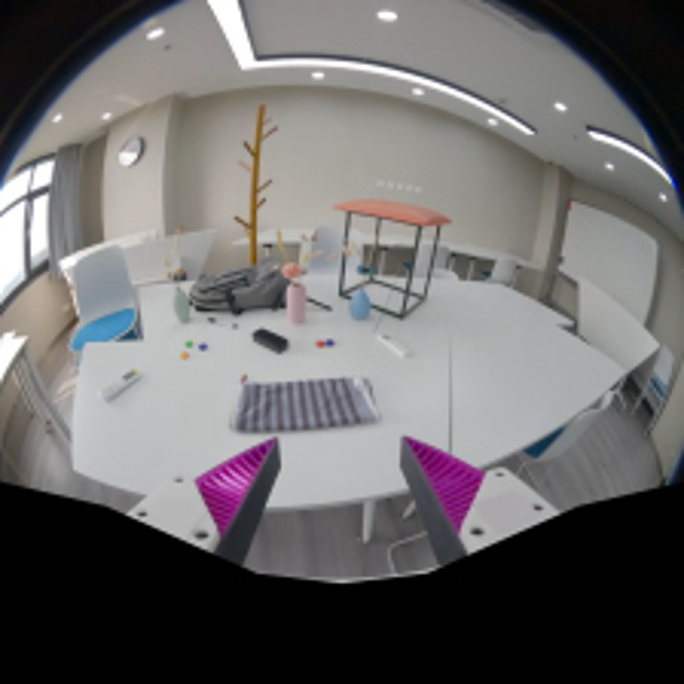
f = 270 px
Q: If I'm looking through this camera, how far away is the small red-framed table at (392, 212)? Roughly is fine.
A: 905 millimeters
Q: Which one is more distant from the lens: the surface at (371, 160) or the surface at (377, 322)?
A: the surface at (371, 160)
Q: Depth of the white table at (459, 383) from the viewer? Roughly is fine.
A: 796 millimeters
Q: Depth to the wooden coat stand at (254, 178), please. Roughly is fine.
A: 1296 millimeters
